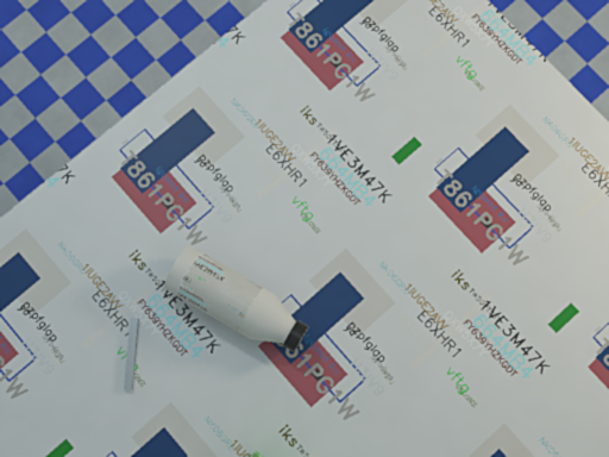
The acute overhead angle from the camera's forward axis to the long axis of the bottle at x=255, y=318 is 60°.
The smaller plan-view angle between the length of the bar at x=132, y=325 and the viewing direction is 3°.
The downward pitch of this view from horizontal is 79°.
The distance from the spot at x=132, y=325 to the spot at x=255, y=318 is 13.5 cm.
